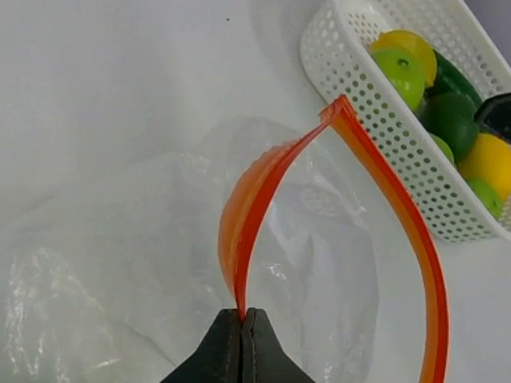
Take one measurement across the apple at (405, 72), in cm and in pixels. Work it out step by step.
Real size ≈ 6.1 cm
Opposite edges: (387, 48), (423, 96)
Apparent size = √((423 − 387)² + (96 − 48)²) = 60 px
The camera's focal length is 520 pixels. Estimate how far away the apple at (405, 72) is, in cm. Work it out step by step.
Depth = focal length × real size ÷ apparent size = 520 × 6.1 ÷ 60 = 52.9 cm
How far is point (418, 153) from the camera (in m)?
0.510
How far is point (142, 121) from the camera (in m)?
0.424
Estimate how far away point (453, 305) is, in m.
0.580
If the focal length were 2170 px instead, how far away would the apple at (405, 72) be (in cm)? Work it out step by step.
Depth = focal length × real size ÷ apparent size = 2170 × 6.1 ÷ 60 = 220.6 cm
